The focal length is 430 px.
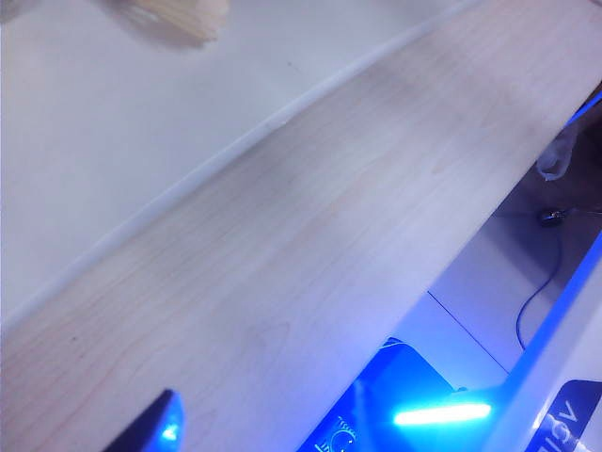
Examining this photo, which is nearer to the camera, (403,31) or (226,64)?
(226,64)

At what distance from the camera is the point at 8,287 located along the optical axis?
19.8 centimetres

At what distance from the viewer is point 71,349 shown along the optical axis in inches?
9.69

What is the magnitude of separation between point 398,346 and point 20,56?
0.895 m

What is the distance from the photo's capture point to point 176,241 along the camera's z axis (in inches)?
11.07

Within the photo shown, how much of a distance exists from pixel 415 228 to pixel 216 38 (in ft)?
0.638

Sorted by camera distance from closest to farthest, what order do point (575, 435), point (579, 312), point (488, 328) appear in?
point (575, 435) → point (579, 312) → point (488, 328)

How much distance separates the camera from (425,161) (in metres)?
0.354

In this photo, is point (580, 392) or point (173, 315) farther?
point (580, 392)

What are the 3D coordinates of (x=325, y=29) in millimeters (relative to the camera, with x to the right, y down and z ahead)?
(12, -136, 296)

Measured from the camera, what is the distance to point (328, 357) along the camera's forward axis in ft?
0.924

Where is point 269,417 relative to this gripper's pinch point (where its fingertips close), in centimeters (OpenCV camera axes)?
(-1.5, 7.8, 16.6)

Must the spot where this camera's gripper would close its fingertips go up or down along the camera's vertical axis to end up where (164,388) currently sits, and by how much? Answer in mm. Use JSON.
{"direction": "down", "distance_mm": 56}

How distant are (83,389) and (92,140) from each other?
0.138 m

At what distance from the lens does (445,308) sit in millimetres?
1152

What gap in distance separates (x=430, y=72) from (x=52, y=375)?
0.368 m

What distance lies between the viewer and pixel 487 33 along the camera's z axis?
42.4 centimetres

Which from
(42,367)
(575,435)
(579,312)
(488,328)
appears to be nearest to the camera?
(42,367)

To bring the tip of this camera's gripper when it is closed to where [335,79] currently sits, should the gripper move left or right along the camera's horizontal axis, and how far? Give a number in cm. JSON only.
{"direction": "right", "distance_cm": 2.7}

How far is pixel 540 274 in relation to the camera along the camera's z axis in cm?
126.5

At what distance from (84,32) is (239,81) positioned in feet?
0.301

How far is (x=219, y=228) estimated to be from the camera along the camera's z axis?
0.291 meters

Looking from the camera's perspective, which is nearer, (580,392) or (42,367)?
(42,367)

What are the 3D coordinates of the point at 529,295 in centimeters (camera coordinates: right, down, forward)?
(63.0, 19.5, 123.1)

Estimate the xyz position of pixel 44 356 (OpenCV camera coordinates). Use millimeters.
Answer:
(-149, 73, 241)

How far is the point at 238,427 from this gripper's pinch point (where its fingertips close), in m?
0.182

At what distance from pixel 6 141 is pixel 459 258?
45.74 inches
